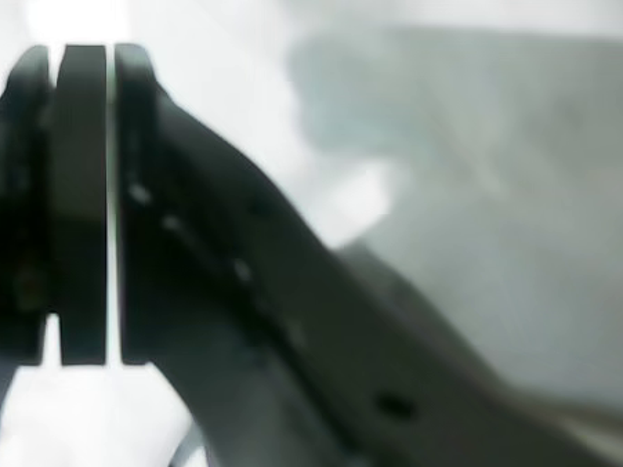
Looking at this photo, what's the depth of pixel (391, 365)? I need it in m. 0.068 meters
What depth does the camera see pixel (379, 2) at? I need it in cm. 17.7 centimeters
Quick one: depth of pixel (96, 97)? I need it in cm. 9.6 centimeters
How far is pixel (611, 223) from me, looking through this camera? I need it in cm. 15.2 centimeters
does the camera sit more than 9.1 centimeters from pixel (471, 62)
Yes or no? yes
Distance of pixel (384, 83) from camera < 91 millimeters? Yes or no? no
